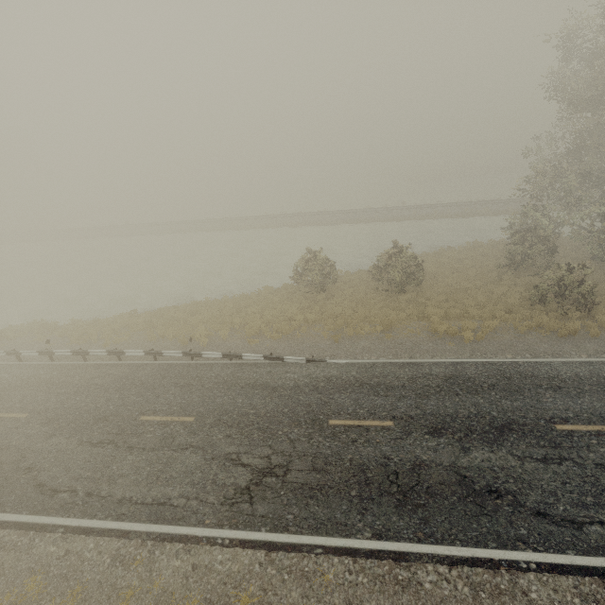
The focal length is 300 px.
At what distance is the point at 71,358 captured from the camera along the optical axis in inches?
654

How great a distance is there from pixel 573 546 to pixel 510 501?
1.34 m

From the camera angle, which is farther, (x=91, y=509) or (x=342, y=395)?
(x=342, y=395)

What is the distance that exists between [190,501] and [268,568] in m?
2.95

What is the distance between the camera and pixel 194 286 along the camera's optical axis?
25.5m

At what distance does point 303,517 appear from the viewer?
27.1ft

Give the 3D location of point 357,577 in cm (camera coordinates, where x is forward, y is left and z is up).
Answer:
(718, -131, -651)

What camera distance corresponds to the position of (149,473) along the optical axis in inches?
387

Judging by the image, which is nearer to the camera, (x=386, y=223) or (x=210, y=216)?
(x=386, y=223)

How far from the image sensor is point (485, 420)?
34.0 ft

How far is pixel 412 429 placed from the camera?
10.3 m

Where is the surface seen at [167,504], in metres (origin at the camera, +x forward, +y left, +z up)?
(8.91, 3.97, -5.95)

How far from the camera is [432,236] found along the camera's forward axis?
31062 mm

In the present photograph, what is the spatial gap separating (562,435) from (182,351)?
15104 millimetres

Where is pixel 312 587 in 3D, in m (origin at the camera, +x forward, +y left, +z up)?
(7.09, -0.23, -6.68)

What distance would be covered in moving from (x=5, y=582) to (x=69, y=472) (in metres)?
2.82

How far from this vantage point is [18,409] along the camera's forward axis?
42.5 ft

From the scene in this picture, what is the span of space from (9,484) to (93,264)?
31.1 m

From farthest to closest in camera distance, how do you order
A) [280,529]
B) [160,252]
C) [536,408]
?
[160,252] → [536,408] → [280,529]

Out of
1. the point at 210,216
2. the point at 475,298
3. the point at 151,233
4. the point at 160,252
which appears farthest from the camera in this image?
the point at 210,216

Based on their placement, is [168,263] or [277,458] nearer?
[277,458]

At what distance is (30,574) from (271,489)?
253 inches
